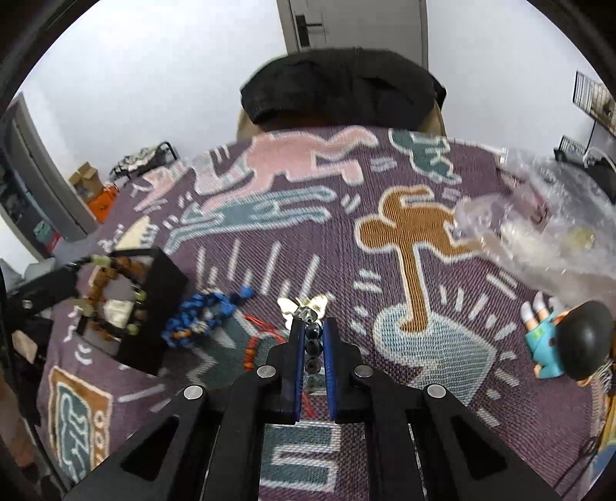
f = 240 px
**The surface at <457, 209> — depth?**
roughly 206 mm

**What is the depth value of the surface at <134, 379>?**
roughly 176 mm

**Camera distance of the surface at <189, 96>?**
roughly 1156 mm

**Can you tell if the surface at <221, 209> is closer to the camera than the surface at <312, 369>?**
no

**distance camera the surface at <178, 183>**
roughly 377 mm

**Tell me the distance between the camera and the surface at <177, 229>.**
roughly 299 mm

